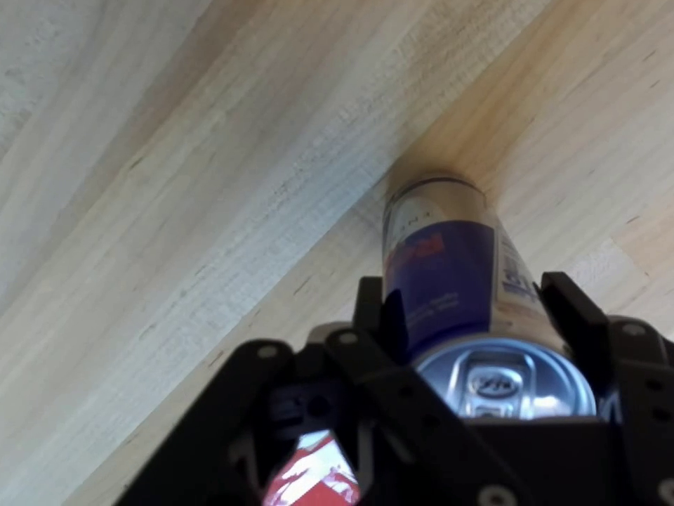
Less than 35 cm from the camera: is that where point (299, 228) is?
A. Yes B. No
A.
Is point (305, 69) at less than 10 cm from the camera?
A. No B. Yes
A.
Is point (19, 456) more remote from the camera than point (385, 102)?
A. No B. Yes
B.
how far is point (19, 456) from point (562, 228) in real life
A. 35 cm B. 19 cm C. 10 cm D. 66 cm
A.
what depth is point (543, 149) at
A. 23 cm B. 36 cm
A.
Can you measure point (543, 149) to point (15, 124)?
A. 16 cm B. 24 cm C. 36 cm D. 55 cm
B.
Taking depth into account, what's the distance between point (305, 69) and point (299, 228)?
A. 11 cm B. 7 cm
B.
